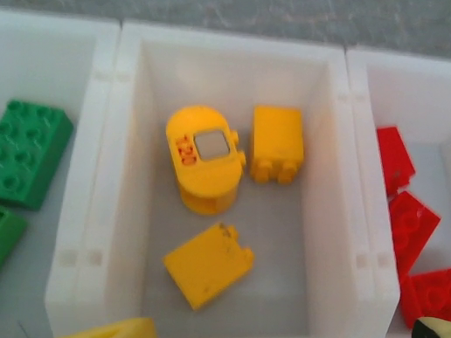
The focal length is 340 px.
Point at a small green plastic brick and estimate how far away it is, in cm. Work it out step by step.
Pixel: (36, 131)
Edge pixels: (19, 205), (41, 104)
Size in pixels = √((41 − 19)² + (205 − 104)²) = 103 px
Actual size ≈ 6.4 cm
Distance = focal length × actual size ÷ size in pixels = 340 × 6.4 ÷ 103 = 21.1 cm
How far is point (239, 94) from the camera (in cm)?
21.6
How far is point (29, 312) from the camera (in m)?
0.190
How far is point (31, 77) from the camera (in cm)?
19.6
